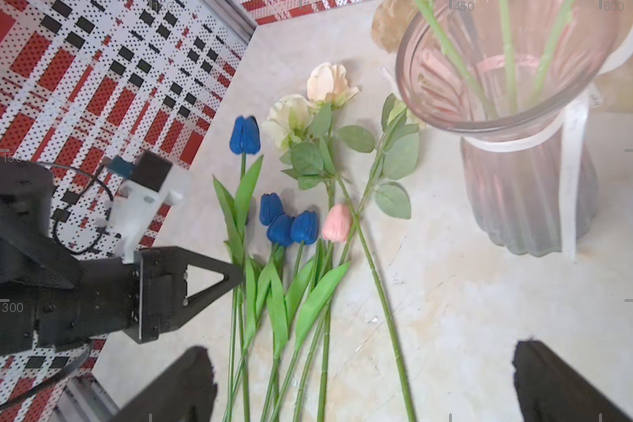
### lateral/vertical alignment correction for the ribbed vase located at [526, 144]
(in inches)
right by 3.5 / up by 0.9

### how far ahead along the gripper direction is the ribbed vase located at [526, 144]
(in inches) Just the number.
4.3

